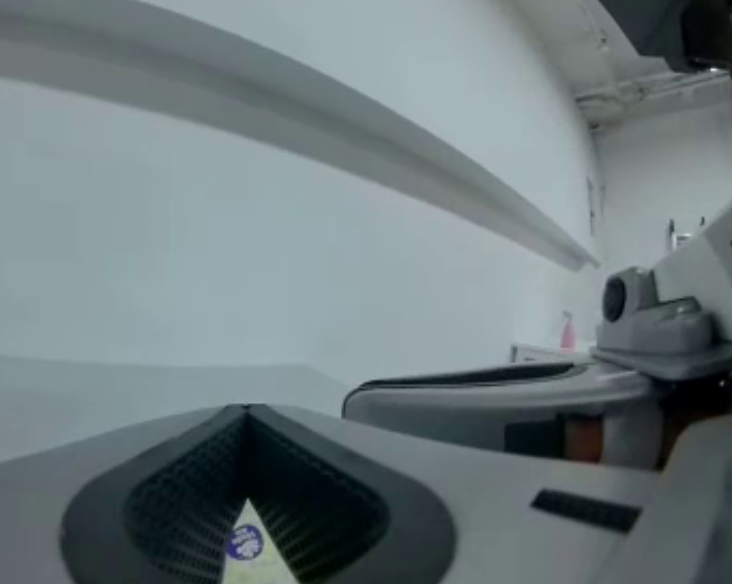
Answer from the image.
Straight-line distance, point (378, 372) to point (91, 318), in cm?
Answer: 88.6 centimetres
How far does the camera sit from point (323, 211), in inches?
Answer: 35.3 inches
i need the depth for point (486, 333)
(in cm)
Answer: 170.5 centimetres
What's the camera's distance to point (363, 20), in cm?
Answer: 77.5 centimetres
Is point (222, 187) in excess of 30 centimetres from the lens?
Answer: yes
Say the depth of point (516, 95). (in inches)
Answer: 63.7 inches
